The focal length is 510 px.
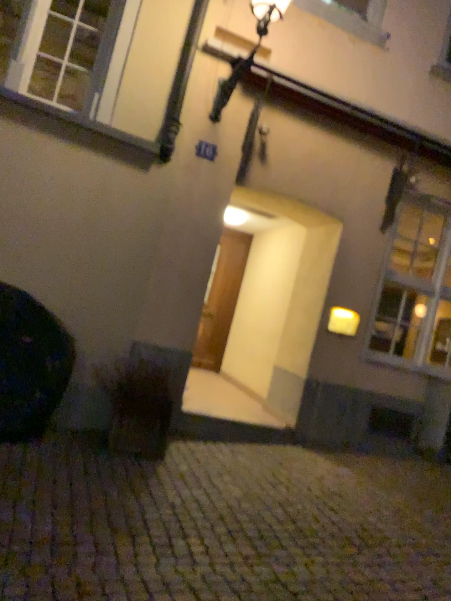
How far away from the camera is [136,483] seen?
12.2ft

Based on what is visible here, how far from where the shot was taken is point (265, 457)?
4.70 m

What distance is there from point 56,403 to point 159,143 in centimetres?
263

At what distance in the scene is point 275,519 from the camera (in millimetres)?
3512

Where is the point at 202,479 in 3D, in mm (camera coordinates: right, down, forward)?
(-180, 1462, 3990)

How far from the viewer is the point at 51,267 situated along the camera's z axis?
4.72 meters

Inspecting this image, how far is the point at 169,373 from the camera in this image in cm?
457

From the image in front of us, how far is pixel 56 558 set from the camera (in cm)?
263

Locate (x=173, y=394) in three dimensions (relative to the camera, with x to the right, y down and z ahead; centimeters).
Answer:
(-46, 91, 458)

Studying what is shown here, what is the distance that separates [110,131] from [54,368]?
2.28 metres

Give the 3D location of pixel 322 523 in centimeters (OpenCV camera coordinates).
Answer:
(69, 163, 358)

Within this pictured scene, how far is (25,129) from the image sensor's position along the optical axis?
180 inches

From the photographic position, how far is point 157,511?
11.0 feet

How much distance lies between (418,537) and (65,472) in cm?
263

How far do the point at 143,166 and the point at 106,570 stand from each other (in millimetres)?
3572

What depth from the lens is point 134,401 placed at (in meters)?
4.52

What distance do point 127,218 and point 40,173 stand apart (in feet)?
2.88
